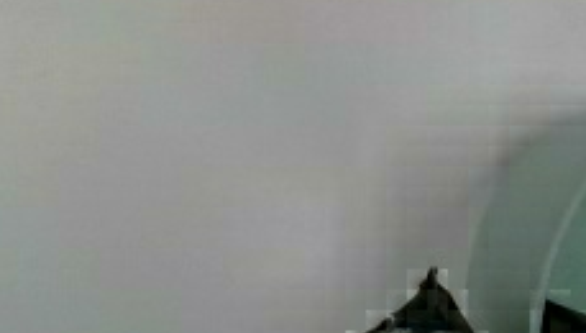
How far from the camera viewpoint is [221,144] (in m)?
0.20

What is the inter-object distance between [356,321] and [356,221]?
2.6 cm

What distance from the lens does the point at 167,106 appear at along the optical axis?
0.20 m

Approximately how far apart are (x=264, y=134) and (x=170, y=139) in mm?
24

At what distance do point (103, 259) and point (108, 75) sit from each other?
4.7cm

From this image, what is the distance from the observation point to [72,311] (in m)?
0.20

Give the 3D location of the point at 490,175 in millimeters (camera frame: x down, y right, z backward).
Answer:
(2, 52, -205)

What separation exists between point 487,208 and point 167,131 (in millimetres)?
85

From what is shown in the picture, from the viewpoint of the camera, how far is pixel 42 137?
202 mm

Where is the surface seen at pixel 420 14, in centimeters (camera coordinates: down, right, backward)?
(-3.9, 3.3, -20.1)

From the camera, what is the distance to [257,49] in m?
0.20

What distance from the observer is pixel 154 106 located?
0.659 feet

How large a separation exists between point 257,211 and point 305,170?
16 millimetres

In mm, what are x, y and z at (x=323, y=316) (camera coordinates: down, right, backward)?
(39, 8, -203)

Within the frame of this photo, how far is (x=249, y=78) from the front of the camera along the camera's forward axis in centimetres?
20.1

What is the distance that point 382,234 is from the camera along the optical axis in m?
0.20

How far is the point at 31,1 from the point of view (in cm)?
20.0

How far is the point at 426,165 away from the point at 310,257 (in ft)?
0.13
